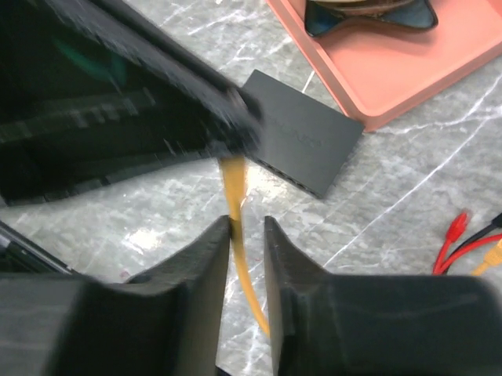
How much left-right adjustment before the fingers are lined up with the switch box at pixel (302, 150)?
right: 6cm
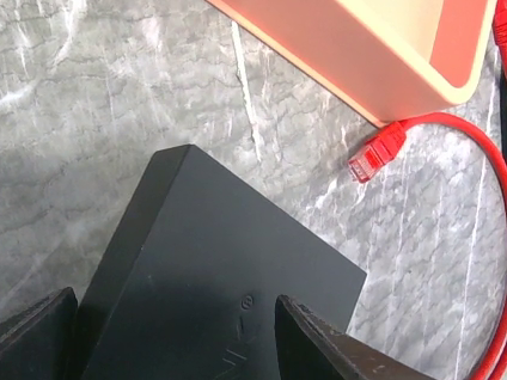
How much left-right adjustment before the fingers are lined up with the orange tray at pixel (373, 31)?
right: 7cm
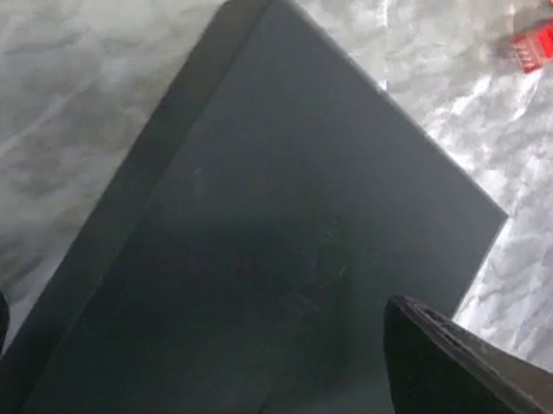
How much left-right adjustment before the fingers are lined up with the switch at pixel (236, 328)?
right: 1cm
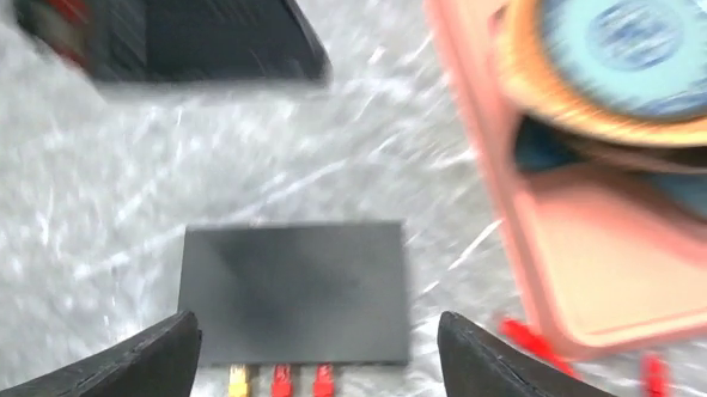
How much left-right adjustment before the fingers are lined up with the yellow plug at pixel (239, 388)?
left: 6cm
